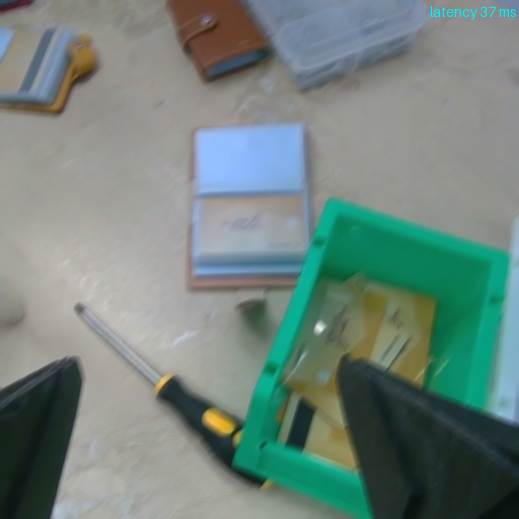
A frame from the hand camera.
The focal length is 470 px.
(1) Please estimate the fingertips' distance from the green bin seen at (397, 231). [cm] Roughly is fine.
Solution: Approximately 20 centimetres.
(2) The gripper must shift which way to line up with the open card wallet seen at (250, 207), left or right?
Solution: Right.
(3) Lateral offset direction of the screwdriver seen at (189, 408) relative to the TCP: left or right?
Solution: Left.
